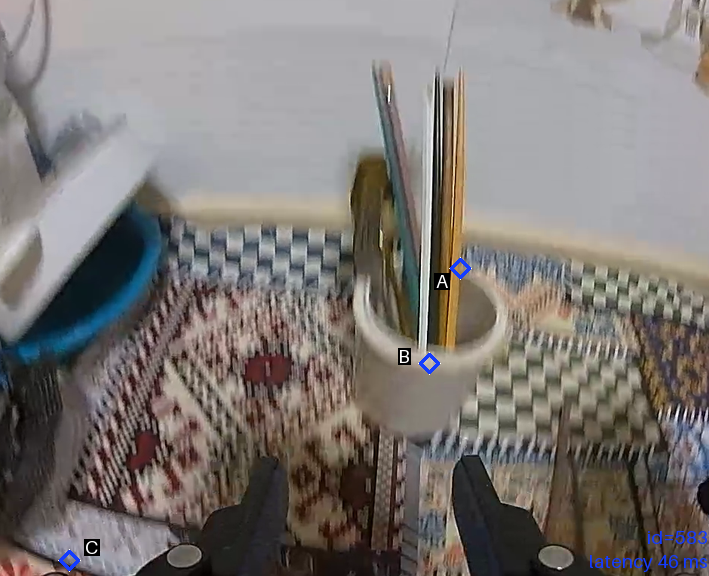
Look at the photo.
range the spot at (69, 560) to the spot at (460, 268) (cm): 31.7
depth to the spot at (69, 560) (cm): 21.4
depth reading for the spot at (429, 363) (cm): 24.0
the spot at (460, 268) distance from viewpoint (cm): 29.2
